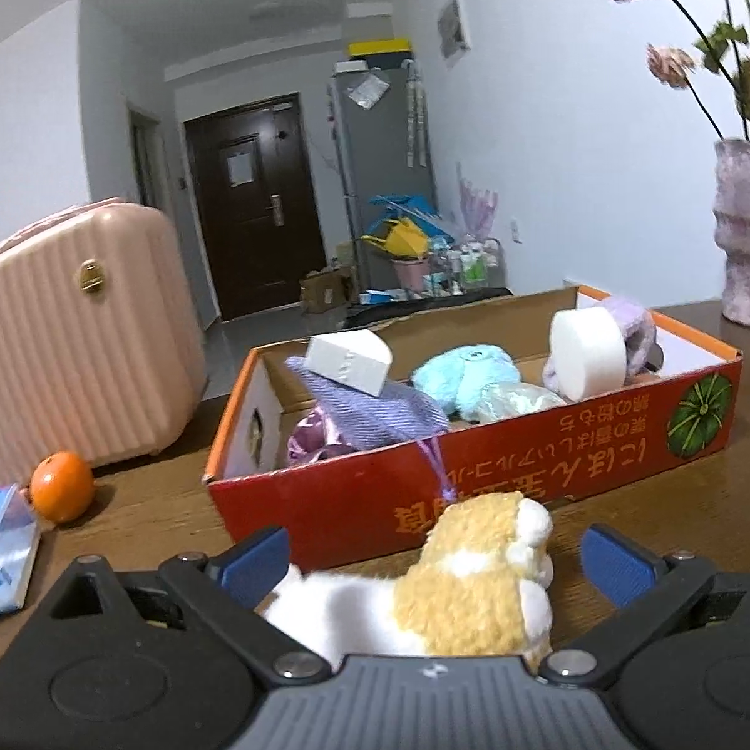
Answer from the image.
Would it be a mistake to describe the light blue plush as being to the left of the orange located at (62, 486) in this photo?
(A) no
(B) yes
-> (B)
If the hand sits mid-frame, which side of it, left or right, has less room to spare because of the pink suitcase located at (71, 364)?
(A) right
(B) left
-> (B)
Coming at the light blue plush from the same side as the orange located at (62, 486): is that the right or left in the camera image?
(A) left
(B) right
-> (A)
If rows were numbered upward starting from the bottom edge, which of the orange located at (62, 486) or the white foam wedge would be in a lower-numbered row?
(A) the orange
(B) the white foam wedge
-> (A)
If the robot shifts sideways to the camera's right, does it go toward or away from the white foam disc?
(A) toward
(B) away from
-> (A)
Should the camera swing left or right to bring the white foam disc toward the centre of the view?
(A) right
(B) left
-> (A)
